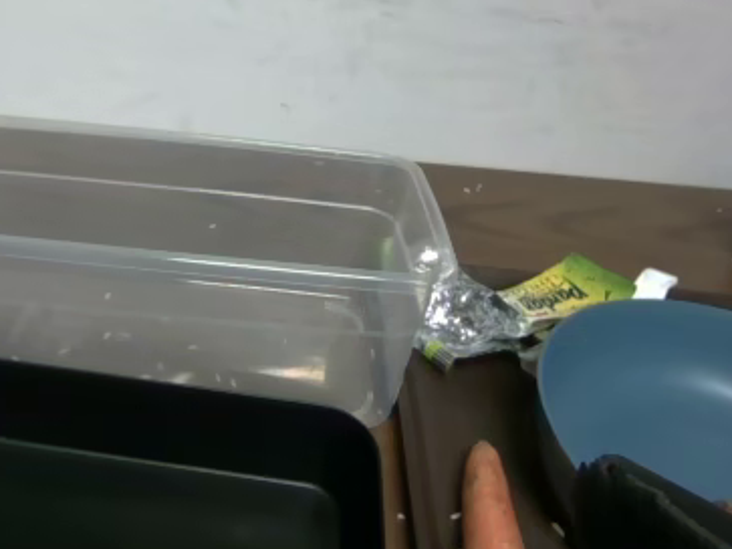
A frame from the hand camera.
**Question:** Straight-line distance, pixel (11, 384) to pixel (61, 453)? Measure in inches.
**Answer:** approx 1.5 in

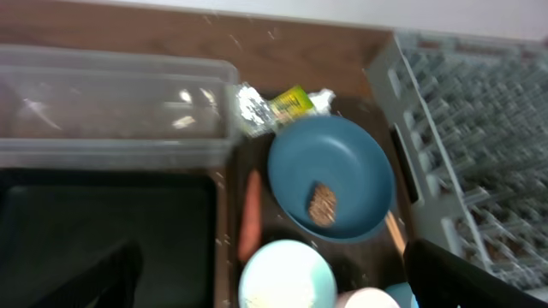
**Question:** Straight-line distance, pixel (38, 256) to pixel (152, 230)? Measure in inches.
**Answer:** approx 5.0 in

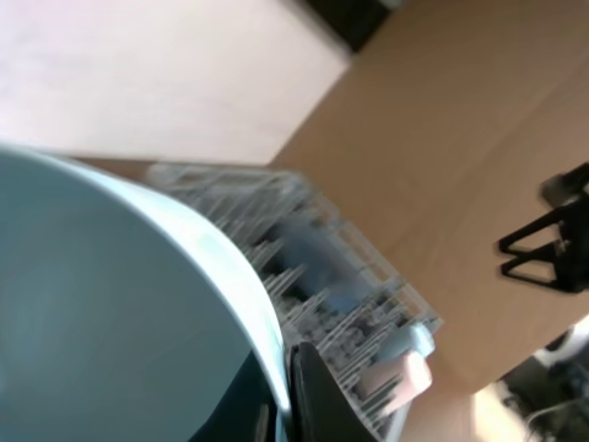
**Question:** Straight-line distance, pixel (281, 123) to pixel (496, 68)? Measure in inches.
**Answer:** approx 20.2 in

